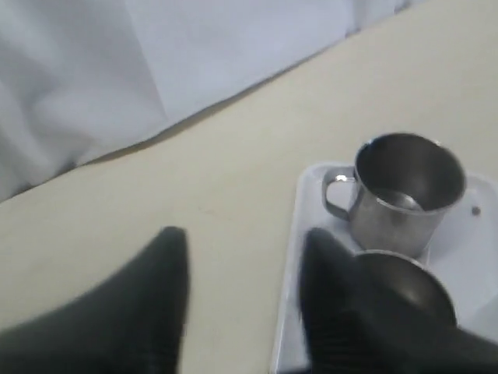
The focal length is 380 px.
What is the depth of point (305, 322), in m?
0.108
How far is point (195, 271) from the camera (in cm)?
37.6
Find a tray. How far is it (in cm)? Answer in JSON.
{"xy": [461, 256], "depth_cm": 34.4}
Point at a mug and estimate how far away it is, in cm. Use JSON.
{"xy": [408, 179], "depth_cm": 36.1}
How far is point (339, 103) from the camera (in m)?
0.508
